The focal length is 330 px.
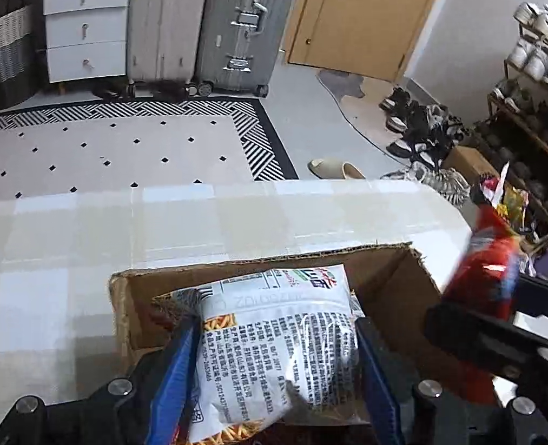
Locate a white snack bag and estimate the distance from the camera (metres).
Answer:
(274, 358), 0.104 metres

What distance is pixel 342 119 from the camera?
2.03m

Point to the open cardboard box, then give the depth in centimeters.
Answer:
(398,277), 25.5 centimeters

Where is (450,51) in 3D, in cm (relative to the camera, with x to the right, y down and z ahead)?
(154.5, -153.9, 234.7)

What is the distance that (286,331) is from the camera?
10.9 cm

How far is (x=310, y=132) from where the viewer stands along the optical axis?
1.81 meters

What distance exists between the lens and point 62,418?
66 mm

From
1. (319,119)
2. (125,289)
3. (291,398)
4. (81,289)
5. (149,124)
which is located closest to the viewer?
(291,398)

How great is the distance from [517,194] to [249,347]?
4.649ft

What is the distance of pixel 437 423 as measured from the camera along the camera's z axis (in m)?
0.06

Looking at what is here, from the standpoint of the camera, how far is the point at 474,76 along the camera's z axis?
2.19 meters

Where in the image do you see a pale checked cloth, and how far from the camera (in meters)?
(68, 244), 0.324 meters

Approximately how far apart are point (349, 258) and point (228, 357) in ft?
0.51

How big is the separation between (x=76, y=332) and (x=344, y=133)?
1.86 m

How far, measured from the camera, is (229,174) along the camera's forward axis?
1401 mm

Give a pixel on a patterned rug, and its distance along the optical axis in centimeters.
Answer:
(68, 152), 128.9 centimeters

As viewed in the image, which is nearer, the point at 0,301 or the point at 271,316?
the point at 271,316

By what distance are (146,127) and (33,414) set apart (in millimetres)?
1655

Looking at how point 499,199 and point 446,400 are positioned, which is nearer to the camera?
point 446,400

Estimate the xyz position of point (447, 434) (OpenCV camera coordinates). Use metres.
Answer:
(0.041, 0.049, 0.058)

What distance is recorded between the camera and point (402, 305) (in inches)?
9.76

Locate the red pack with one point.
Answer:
[484, 277]
